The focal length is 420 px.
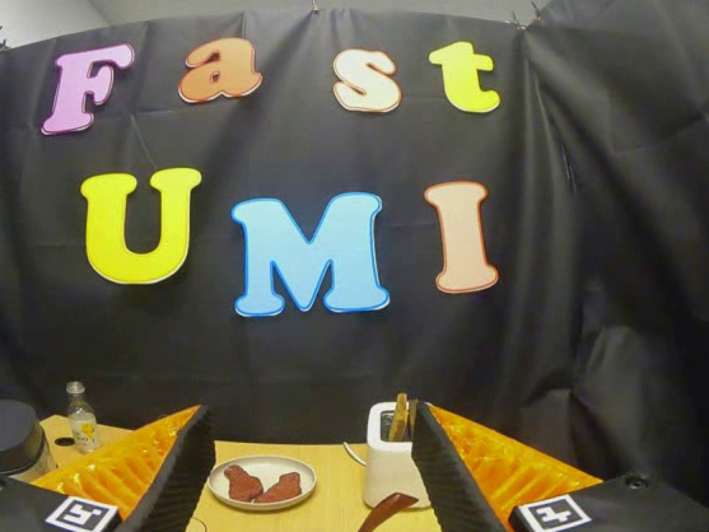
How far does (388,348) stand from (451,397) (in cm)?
22.7

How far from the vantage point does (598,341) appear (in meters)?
0.876

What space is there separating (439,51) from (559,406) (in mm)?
1155

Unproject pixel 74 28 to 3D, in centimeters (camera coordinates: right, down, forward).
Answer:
(-200.4, -195.7, 194.4)

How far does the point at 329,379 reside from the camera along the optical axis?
3.084 feet

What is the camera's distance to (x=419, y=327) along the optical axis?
3.157 ft

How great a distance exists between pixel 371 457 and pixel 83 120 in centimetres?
113.2

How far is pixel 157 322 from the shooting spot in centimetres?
90.2

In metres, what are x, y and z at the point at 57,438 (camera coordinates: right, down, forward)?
(-0.714, 0.510, 0.725)

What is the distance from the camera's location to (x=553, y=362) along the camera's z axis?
932mm

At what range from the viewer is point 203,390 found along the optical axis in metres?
0.911

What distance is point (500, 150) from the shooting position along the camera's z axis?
101.2 cm

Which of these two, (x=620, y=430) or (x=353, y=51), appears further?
(x=353, y=51)

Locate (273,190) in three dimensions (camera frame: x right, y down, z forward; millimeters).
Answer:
(-194, -206, 948)

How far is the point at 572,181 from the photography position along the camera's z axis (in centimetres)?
97.4

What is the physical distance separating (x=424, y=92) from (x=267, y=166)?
48.6 centimetres

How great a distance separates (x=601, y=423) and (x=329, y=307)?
0.756 metres

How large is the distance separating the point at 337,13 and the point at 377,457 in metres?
1.264

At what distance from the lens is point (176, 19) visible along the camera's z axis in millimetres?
893
